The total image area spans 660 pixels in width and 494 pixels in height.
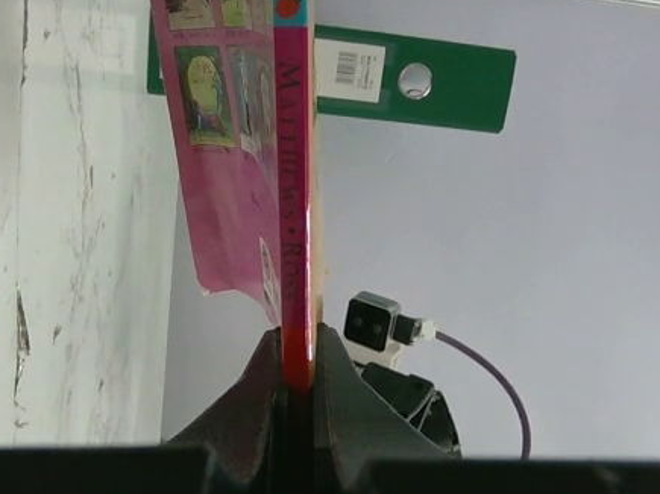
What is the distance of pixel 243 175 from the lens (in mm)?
155

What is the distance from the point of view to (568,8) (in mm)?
843

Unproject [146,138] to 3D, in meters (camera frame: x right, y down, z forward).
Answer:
(-0.162, -0.095, 0.520)

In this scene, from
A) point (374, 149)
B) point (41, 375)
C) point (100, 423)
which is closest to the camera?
point (41, 375)

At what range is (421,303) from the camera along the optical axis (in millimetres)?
887

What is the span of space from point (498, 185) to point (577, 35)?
0.23 metres

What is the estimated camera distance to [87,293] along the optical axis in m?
0.37

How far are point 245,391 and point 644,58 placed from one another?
943 mm

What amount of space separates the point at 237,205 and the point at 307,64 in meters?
0.09

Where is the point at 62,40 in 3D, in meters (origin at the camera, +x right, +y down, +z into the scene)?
(-0.130, -0.101, 0.287)

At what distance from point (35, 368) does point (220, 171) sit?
187 millimetres

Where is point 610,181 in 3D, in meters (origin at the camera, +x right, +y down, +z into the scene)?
(0.413, -0.097, 0.890)

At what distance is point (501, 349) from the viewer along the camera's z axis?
2.997 feet

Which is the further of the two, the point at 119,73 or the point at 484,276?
the point at 484,276

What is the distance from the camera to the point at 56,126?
0.949 ft

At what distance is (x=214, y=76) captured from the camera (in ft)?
0.47

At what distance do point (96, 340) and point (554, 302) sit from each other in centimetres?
71.3

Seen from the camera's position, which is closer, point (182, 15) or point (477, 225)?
point (182, 15)

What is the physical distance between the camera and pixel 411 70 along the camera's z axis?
0.52 m

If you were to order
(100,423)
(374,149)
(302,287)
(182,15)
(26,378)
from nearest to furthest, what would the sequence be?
(302,287)
(182,15)
(26,378)
(100,423)
(374,149)

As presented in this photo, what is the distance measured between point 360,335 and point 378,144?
398 millimetres

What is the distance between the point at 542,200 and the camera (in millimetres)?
884

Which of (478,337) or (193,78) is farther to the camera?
(478,337)
